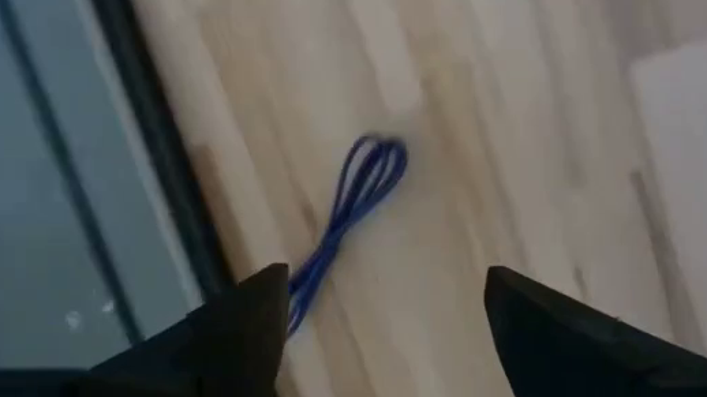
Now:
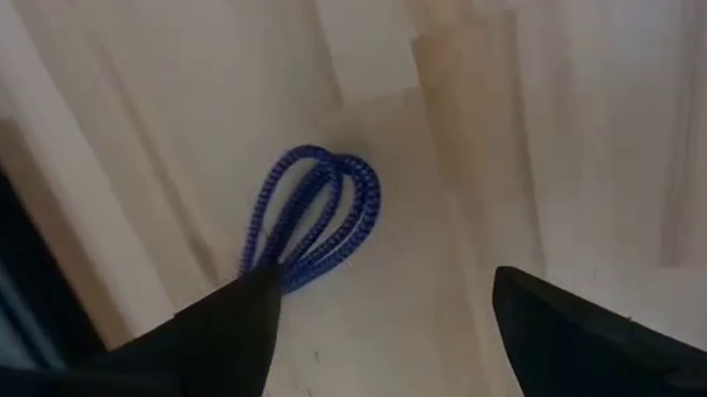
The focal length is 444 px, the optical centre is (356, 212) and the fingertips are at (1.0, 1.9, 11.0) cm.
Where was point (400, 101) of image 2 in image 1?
[417, 112]
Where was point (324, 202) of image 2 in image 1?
[377, 170]
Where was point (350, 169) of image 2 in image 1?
[393, 147]
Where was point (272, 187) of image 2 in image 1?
[348, 164]
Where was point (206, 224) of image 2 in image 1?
[313, 195]
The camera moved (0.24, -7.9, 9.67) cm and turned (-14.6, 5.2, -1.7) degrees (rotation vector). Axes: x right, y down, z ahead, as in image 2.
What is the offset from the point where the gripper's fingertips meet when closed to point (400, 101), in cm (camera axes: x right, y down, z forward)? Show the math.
Match in image 1: (417, 112)
Lens distortion: small
With the camera's turn undone = (417, 112) rotated by (14.6, -5.2, 1.7) degrees = (385, -14)
Disparity in y = -14 - 101 = -115 px
Pixels from centre = -14 - 212 = -226 px
Depth = (focal length * move down - pixels from centre * move ahead) / disparity = (444 * (-7.9) - (-226) * 9.67) / (-115) = (-3507.6 - (-2185.42)) / (-115) = -1322.18 / (-115) = 11.5 cm
Right of the camera = (x - centre x) * depth / focal length = (400 - 356) * 11.5 / 444 = 1.1 cm
Down from the camera = (y - centre y) * depth / focal length = (101 - 212) * 11.5 / 444 = -2.9 cm
From the fingertips = (right, down, depth) - fingertips = (1.1, -2.9, 11.5) - (1.0, 1.9, 11.0) = (0.1, -4.8, 0.5) cm
Between the fingers? no
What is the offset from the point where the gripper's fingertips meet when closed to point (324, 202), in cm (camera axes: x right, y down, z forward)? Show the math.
Match in image 1: (377, 170)
Lens distortion: small
With the camera's turn undone = (377, 170) rotated by (14.6, -5.2, 1.7) degrees = (340, 50)
Disparity in y = 50 - 202 = -152 px
Pixels from centre = 50 - 212 = -162 px
Depth = (focal length * move down - pixels from centre * move ahead) / disparity = (444 * (-7.9) - (-162) * 9.67) / (-152) = (-3507.6 - (-1566.54)) / (-152) = -1941.06 / (-152) = 12.8 cm
Right of the camera = (x - centre x) * depth / focal length = (324 - 356) * 12.8 / 444 = -0.9 cm
Down from the camera = (y - centre y) * depth / focal length = (202 - 212) * 12.8 / 444 = -0.3 cm
From the fingertips = (right, down, depth) - fingertips = (-0.9, -0.3, 12.8) - (1.0, 1.9, 11.0) = (-1.9, -2.2, 1.8) cm
Between the fingers? no
